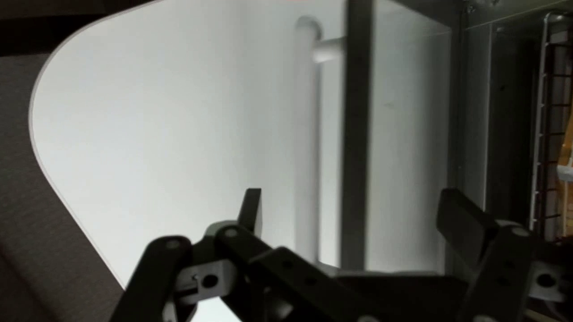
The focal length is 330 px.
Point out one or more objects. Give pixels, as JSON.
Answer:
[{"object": "orange packet", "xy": [566, 152]}, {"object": "wire rack", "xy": [541, 134]}]

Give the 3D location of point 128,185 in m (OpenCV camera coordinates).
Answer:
(-0.116, 0.017, 0.240)

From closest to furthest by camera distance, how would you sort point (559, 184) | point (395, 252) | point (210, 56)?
point (210, 56) → point (559, 184) → point (395, 252)

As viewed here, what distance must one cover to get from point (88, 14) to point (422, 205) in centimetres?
81.0

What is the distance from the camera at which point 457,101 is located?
1.078 ft

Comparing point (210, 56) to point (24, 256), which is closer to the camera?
point (210, 56)

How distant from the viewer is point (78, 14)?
0.740 m

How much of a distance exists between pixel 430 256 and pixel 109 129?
338 mm

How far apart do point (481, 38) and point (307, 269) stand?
31.0 centimetres

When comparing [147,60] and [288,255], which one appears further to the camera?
[147,60]

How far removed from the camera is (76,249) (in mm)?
868

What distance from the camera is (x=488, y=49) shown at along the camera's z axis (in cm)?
29.8

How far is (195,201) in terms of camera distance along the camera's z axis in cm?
25.9

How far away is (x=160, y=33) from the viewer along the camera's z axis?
0.239 meters

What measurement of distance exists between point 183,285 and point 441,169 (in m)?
0.318

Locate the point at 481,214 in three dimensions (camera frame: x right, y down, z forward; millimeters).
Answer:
(76, 21, 129)

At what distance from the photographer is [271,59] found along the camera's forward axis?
273mm

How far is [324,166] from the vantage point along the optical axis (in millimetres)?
303
